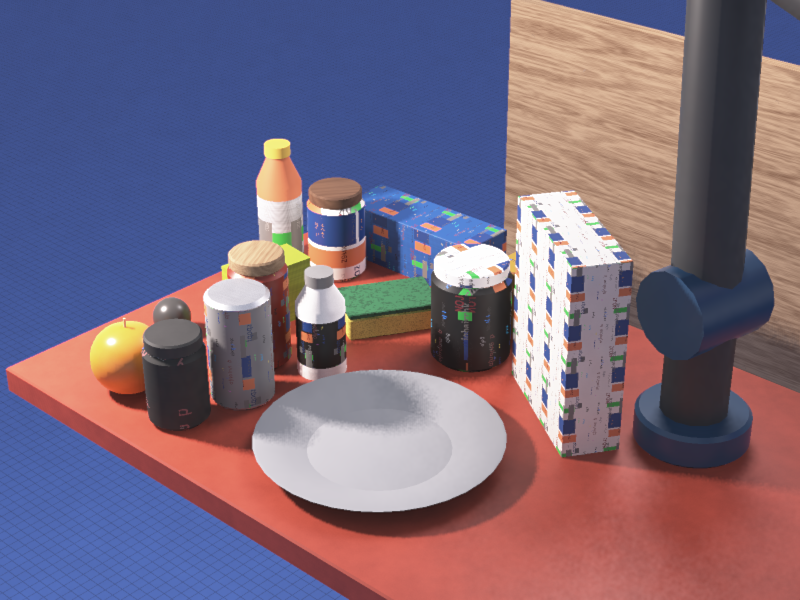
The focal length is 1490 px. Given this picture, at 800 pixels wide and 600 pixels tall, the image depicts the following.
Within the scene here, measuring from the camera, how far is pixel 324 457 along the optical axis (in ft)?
4.69

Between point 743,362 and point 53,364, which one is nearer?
point 53,364

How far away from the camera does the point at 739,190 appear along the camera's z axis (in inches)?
51.60

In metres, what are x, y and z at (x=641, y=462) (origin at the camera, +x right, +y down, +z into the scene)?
(0.232, 0.156, 1.428)

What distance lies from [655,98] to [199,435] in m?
0.82

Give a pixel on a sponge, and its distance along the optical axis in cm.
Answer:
(387, 307), 163.5 cm

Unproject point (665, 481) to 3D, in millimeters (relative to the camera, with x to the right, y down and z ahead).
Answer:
(250, 171, 1400)

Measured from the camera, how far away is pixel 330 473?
1407 millimetres

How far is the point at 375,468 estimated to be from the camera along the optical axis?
1414 millimetres

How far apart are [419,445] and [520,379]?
0.505 ft

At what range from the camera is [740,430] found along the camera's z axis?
1.42 meters

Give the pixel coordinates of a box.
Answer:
(571, 321)

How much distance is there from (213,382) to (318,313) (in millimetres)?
128

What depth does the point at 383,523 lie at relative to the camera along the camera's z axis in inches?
52.96

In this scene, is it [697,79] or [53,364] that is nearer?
[697,79]

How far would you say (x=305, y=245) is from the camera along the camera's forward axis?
72.56 inches

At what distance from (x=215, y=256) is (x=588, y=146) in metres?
1.59

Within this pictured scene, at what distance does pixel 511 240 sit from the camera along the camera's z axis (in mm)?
2217

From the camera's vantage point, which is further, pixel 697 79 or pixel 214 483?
pixel 214 483
